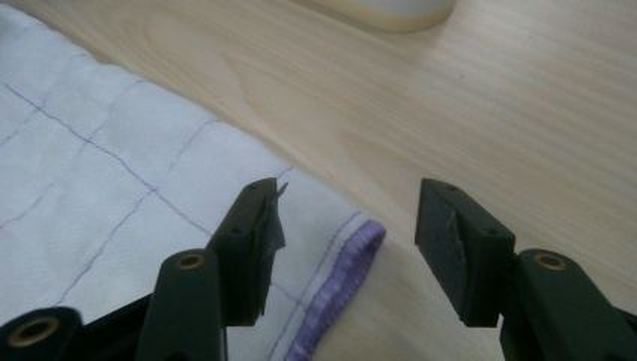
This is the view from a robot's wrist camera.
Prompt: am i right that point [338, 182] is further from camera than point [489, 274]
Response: yes

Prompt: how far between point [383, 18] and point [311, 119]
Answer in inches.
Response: 2.8

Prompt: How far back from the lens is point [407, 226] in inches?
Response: 5.4

